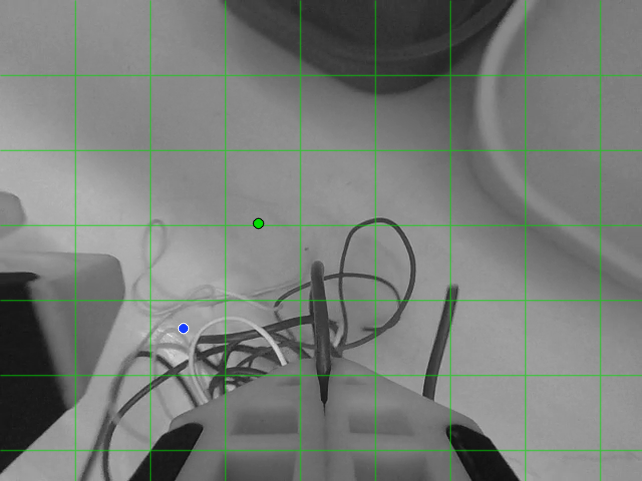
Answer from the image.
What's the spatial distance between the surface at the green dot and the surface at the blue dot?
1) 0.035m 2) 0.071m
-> 2
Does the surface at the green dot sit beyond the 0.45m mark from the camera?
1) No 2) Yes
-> 1
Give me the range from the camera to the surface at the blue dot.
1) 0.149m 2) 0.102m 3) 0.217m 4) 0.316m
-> 3
